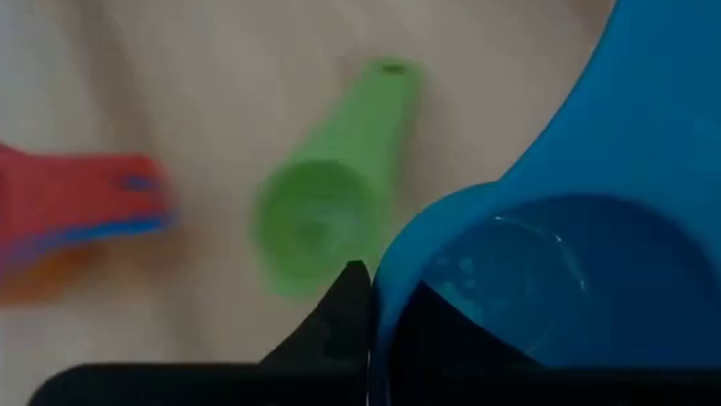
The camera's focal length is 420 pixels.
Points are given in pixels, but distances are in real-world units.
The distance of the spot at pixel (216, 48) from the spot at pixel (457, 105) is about 0.144 m.
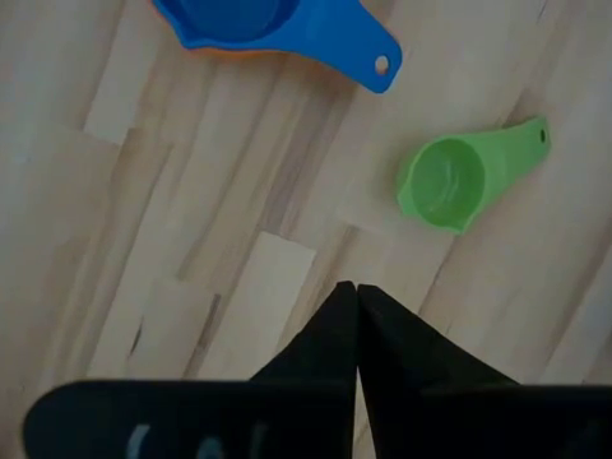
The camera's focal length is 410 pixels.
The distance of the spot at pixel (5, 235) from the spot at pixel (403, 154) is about 0.253 m.
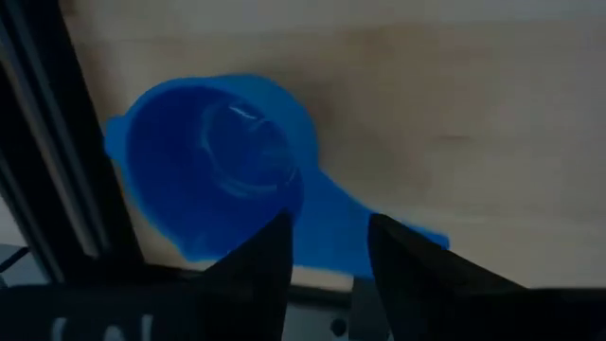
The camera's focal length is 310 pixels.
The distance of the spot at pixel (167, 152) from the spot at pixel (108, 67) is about 0.066 m.
